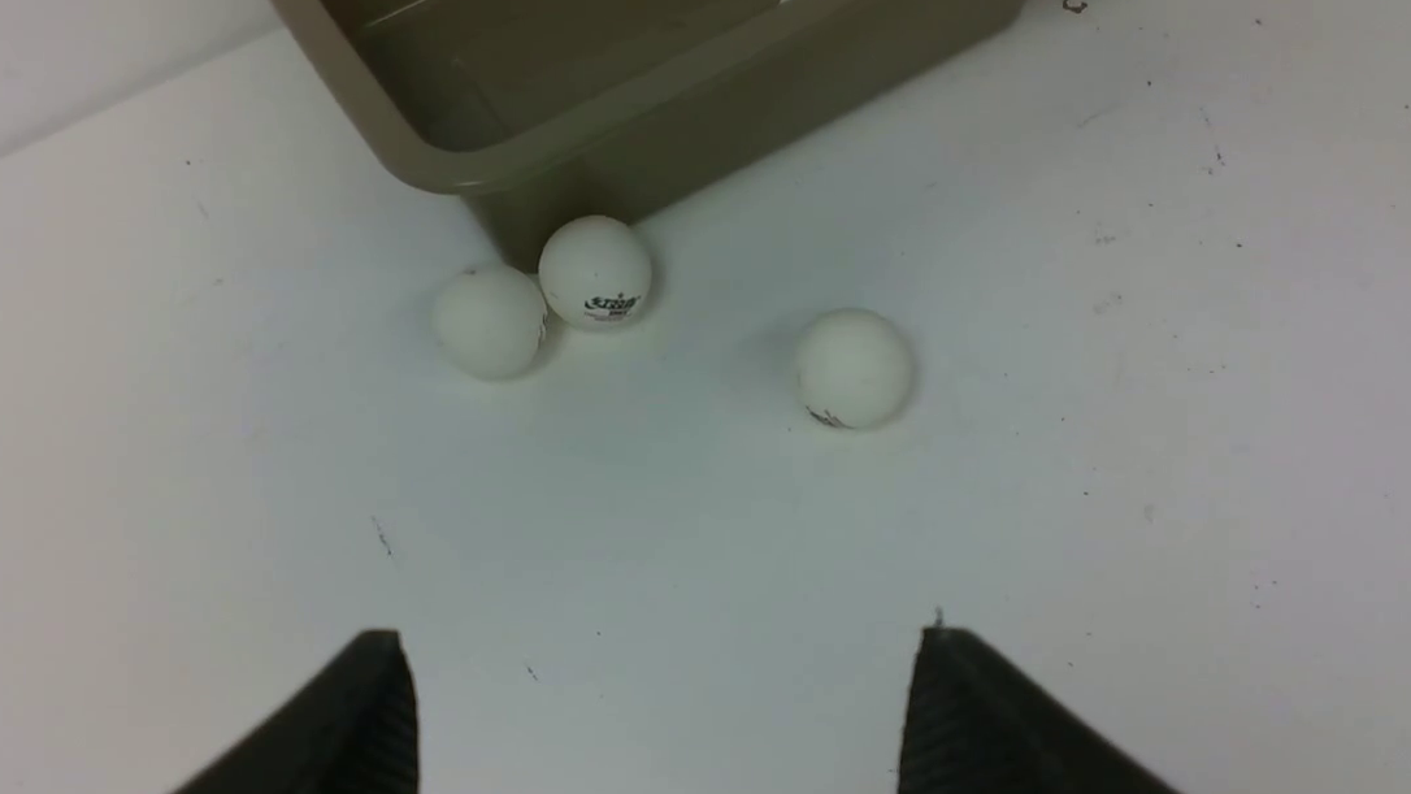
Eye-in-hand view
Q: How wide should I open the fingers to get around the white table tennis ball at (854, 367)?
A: Something like 3.7 cm.
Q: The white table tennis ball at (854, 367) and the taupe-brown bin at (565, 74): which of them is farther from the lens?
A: The taupe-brown bin, by depth.
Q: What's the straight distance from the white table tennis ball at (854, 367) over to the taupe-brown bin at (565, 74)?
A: roughly 20.5 cm
